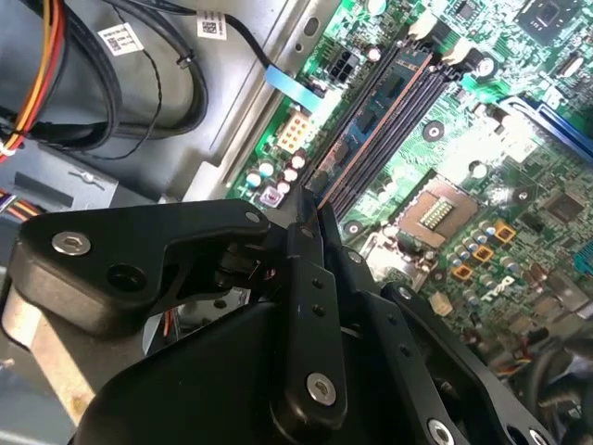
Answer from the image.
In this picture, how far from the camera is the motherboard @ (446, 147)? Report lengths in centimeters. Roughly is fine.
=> 21
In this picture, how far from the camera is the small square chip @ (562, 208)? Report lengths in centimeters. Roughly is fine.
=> 23
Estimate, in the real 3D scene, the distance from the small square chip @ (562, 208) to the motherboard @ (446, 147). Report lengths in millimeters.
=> 91
